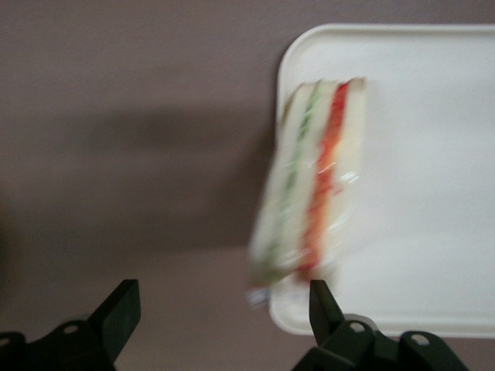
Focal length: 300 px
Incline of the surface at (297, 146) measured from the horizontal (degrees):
63°
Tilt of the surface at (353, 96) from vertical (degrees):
34°
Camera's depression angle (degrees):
71°
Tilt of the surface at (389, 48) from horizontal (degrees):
0°
